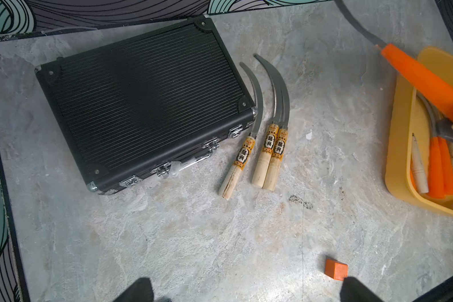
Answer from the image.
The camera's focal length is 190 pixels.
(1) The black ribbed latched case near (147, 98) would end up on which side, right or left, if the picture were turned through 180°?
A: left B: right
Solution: B
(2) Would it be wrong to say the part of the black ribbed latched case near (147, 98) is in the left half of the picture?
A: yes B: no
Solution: B
